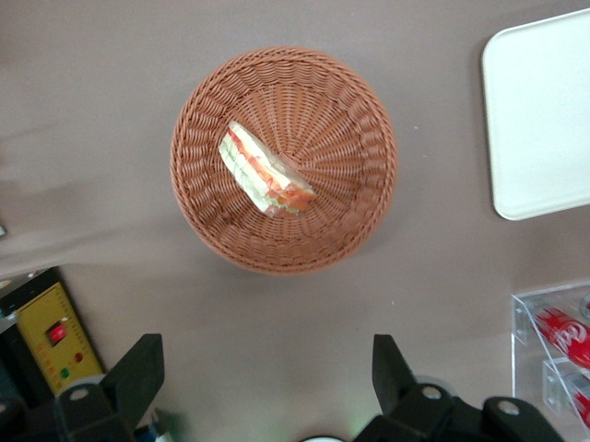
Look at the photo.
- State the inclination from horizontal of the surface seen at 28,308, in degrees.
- ~89 deg
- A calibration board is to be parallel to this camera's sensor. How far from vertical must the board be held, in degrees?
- ~75 deg
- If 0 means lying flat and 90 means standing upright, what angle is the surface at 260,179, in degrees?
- ~45 deg
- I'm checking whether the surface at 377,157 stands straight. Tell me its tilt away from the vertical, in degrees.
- ~33 deg
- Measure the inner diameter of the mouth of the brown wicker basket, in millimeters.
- ~275 millimetres
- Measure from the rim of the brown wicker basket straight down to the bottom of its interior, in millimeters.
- ~41 millimetres
